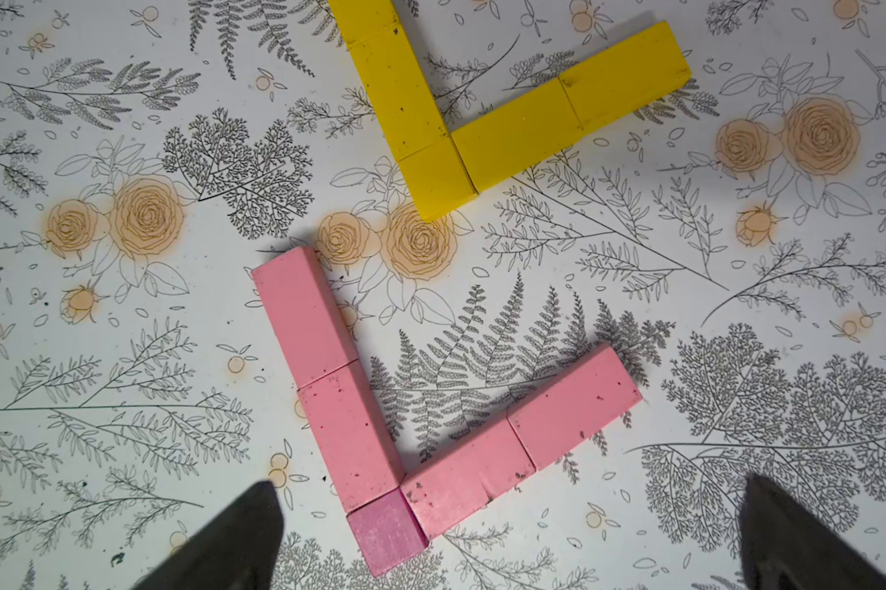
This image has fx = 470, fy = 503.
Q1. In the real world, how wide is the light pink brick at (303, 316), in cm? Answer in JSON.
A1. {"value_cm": 3.3}

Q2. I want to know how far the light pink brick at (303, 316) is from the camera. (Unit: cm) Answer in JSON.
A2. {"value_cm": 23.3}

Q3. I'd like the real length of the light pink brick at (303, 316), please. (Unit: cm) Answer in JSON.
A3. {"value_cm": 6.0}

